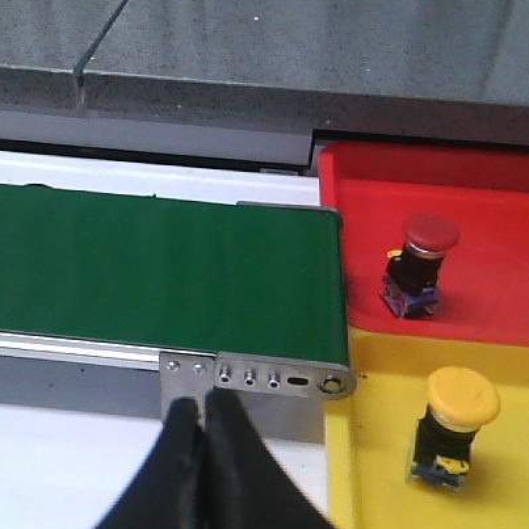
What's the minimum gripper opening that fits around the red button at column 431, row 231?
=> 37 millimetres.
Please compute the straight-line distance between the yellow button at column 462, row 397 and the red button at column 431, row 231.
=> 141 millimetres.
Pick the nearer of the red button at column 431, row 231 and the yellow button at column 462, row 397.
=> The yellow button.
